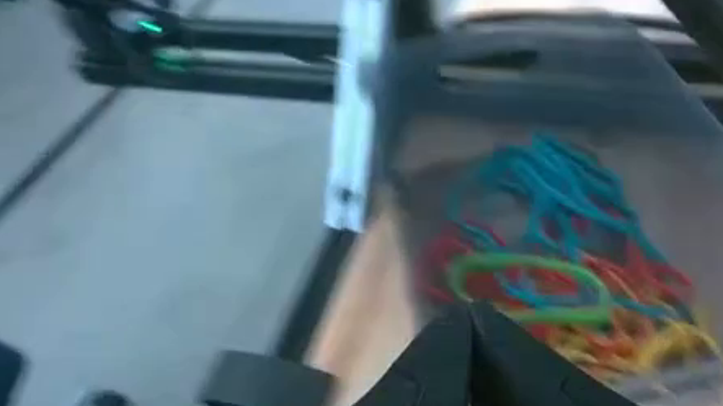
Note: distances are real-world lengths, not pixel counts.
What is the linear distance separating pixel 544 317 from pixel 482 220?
0.239ft

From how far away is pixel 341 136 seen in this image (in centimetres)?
30.5

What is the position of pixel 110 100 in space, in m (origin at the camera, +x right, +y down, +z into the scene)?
(-0.889, -0.364, 2.003)

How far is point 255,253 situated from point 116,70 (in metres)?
0.98

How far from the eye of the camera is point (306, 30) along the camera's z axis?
1.373 feet

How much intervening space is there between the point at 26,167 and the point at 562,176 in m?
1.92

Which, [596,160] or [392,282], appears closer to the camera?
[392,282]

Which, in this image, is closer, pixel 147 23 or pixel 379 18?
pixel 379 18

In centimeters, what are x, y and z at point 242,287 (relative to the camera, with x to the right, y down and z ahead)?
(-28.6, 20.9, 131.7)

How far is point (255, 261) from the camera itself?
1.37 metres

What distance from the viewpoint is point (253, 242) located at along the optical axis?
1414 millimetres

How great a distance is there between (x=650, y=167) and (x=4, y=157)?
2055 mm

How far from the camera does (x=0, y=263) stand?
1.54 metres

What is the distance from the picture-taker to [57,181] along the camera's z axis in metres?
1.74

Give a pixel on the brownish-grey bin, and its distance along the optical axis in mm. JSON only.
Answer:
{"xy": [609, 212], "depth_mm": 268}

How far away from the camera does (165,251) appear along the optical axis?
1.45m

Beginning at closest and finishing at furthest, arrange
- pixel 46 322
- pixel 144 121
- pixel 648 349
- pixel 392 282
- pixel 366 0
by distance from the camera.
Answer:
pixel 648 349 < pixel 392 282 < pixel 366 0 < pixel 46 322 < pixel 144 121

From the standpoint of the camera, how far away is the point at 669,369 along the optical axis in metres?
0.21
